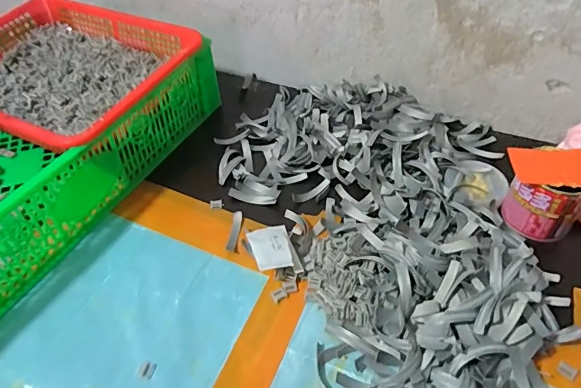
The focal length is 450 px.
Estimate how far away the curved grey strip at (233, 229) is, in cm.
47.0
